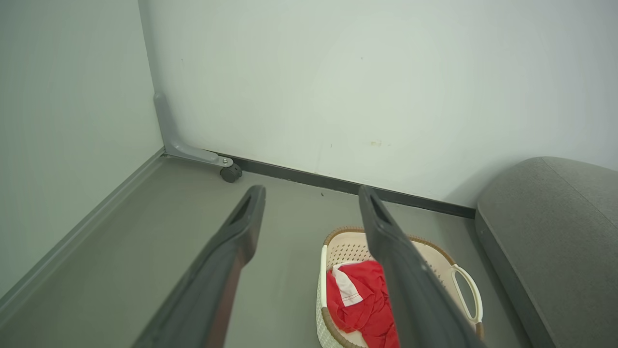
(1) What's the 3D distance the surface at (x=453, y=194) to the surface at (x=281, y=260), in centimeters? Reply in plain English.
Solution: Close to 60.7 centimetres.
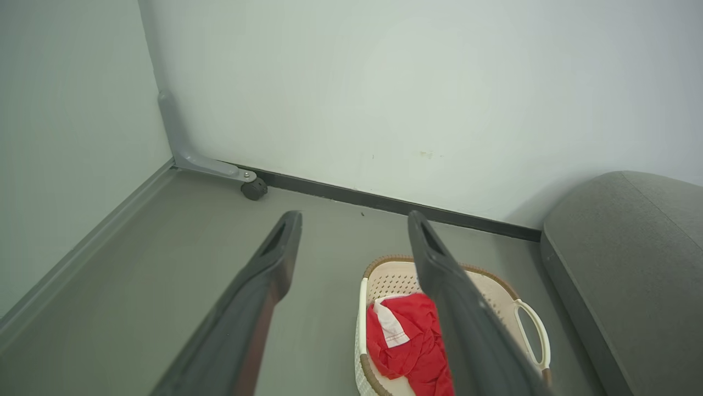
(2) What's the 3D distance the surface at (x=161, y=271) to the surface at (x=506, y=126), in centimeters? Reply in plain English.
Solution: Close to 79.8 centimetres.
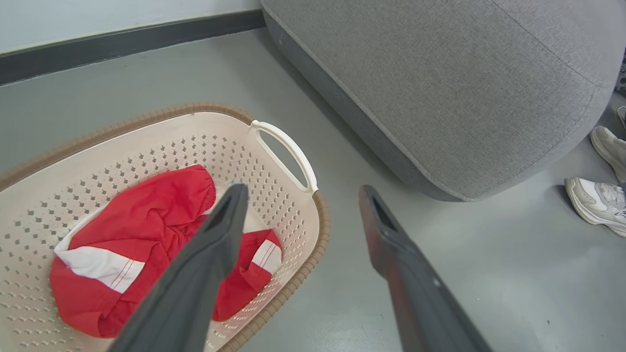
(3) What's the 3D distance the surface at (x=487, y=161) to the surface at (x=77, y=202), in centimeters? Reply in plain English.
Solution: Close to 49.5 centimetres.
